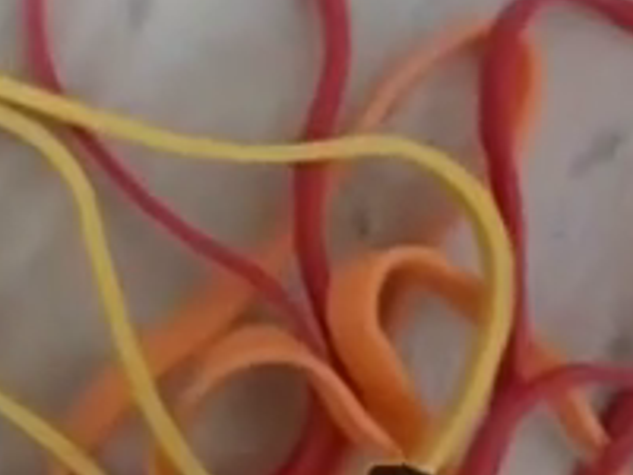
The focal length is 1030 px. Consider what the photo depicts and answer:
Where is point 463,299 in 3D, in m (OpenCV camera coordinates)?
(0.016, 0.007, 0.127)

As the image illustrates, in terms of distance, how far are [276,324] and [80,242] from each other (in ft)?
0.080

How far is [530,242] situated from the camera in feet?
0.447

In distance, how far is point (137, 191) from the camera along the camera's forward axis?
4.44 inches

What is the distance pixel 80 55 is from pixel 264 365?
1.68 inches

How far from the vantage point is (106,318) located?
0.378 feet

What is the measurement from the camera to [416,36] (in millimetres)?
125

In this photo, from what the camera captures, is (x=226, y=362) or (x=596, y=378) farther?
(x=596, y=378)

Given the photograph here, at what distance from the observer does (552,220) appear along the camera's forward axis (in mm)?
137

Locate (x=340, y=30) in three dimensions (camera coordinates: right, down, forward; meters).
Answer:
(0.002, -0.023, 0.119)

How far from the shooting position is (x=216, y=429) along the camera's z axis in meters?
0.123

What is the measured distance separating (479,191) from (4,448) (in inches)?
2.37

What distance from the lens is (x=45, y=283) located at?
11.2cm

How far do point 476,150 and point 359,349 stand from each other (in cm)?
2.8

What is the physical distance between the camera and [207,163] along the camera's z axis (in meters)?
0.117

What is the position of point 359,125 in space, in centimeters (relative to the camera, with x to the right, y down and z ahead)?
(0.4, -1.3, 12.3)

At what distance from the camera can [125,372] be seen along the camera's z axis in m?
0.115

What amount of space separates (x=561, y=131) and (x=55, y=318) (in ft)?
0.213
